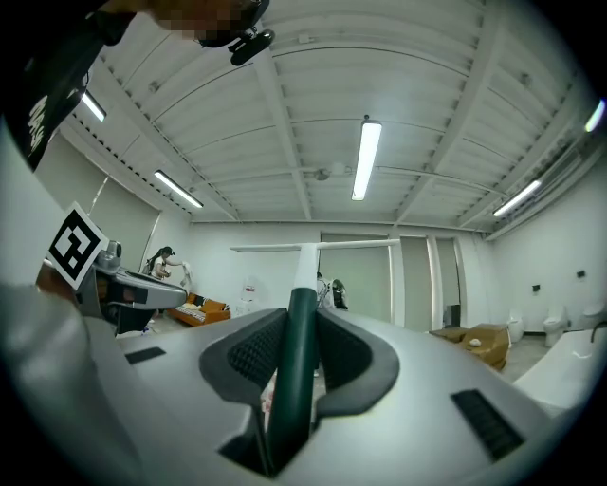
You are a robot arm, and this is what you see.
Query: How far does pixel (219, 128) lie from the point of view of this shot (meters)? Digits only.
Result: 1.35
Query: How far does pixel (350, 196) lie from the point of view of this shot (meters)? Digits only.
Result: 2.46
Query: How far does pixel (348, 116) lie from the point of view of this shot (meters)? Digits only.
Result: 1.18
